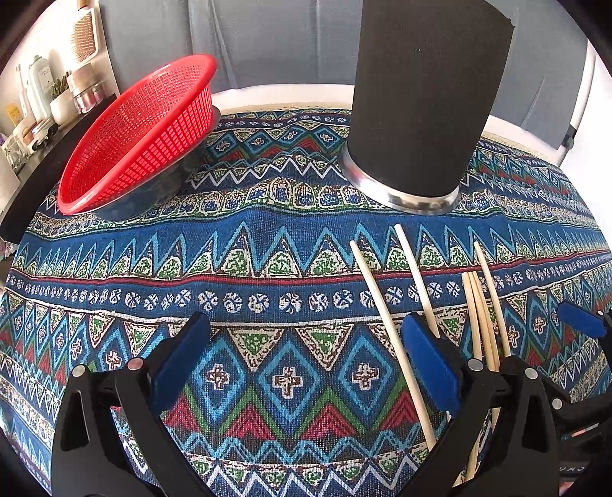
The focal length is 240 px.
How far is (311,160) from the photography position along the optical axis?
0.632 feet

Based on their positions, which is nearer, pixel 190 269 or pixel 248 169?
pixel 190 269

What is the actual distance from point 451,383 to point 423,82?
0.478 ft

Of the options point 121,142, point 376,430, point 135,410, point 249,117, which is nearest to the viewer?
point 135,410

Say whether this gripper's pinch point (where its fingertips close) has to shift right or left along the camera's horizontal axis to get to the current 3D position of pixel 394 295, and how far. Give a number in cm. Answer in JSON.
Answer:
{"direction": "right", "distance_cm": 5.2}

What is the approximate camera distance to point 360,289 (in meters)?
0.128

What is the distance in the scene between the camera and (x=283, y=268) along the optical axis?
13.6 cm

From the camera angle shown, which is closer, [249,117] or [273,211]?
[273,211]

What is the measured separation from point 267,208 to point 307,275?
0.056 meters

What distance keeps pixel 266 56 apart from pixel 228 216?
324 millimetres

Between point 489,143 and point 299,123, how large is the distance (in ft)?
0.976

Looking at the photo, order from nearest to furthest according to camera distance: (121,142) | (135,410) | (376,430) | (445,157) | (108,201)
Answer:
(135,410), (376,430), (108,201), (445,157), (121,142)

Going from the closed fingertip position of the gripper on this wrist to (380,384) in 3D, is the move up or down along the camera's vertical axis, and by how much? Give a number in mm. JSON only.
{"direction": "down", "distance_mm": 32}

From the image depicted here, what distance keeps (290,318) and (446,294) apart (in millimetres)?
95

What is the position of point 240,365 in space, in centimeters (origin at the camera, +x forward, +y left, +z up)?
(10.3, 3.2, -5.7)

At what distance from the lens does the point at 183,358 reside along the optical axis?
0.078 meters

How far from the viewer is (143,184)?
0.125 meters

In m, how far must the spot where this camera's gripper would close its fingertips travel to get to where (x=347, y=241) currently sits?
0.050

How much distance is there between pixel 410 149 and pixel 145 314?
19.7 cm

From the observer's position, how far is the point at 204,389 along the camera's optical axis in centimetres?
9.5

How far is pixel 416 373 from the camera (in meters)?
0.099

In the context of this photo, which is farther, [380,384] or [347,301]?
[347,301]

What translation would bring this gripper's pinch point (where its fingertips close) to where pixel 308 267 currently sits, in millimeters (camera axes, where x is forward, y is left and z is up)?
(6, -2, 24)

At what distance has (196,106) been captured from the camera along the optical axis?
122mm

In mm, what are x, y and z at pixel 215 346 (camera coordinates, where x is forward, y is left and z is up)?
(108, 46, -50)

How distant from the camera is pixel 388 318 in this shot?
115 millimetres

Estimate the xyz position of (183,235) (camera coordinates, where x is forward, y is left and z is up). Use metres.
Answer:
(0.149, 0.084, 0.009)
